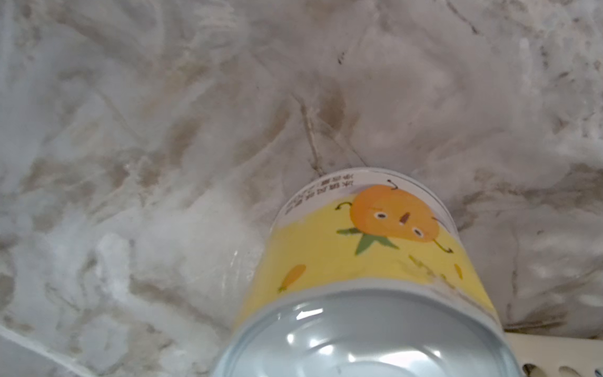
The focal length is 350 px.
The point at column 205, row 213 — depth in millimeters? -> 138
Compare the point at column 540, row 118 with the point at column 148, row 291: which one is closer to the camera? -> point at column 540, row 118
Tell me how far it is between the point at column 148, row 291 and the point at column 540, row 118. Give it in millimeters. -> 159
What is the depth value of the point at column 566, row 295 in millimeters? -> 128
Tell me the distance from the viewpoint to the point at column 388, row 23. Give it in millimeters. -> 103
Is the point at column 95, row 176 nearer than 200 millimeters to the camera or not? Yes or no? -> yes
Checking: how far is the point at column 98, row 164 from my camera right now in millimeters? -> 136
